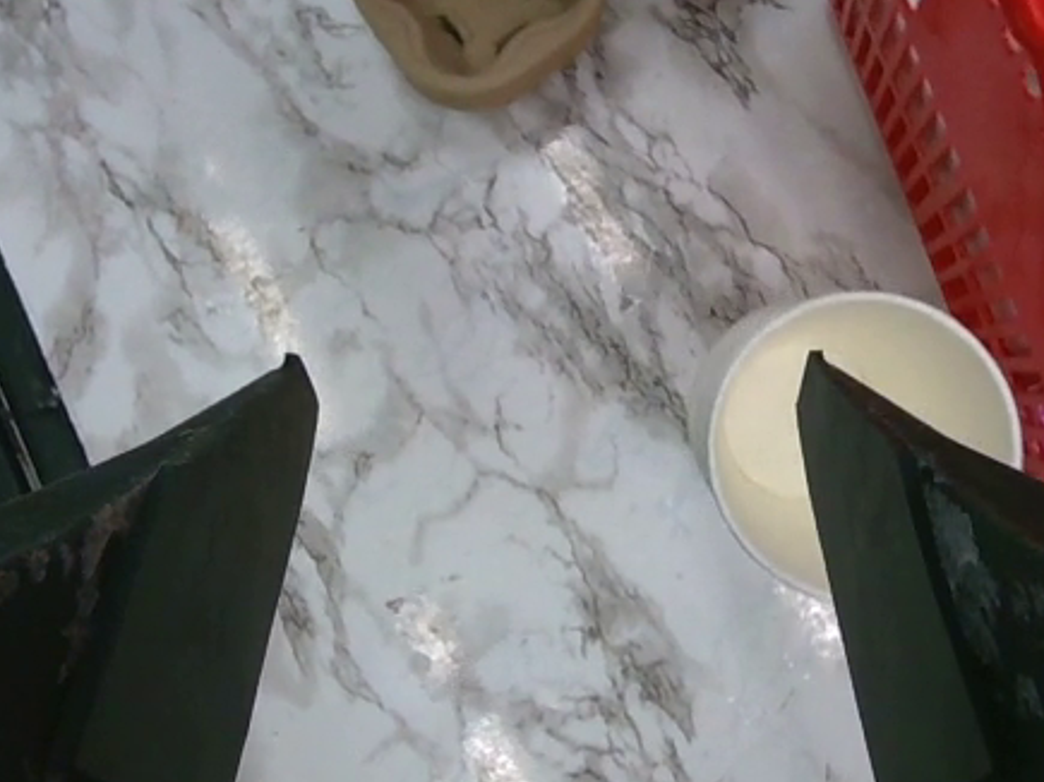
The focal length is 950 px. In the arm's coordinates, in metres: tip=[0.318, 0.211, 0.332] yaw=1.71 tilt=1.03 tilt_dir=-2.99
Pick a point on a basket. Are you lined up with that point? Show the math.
Basket: at (973, 39)
Going straight down, the gripper lands at: (588, 412)
Offset right in the picture ≈ 0.132 m
Offset up in the picture ≈ 0.119 m
Picture right, in the arm's axes = (cos(yaw), sin(yaw)) = (cos(1.71), sin(1.71)) = (-0.139, 0.990)
Picture up, in the arm's axes = (-sin(yaw), cos(yaw)) = (-0.990, -0.139)
Move = offset right * picture right + offset up * picture up = 0.132 * (-0.139, 0.990) + 0.119 * (-0.990, -0.139) = (-0.136, 0.114) m
Goal = tip + move = (0.318, 0.211) + (-0.136, 0.114) = (0.182, 0.325) m
Distance to move = sqrt((-0.136)^2 + 0.114^2) = 0.177 m
Lined up (within 0.02 m)? 0.177 >= 0.02, so no
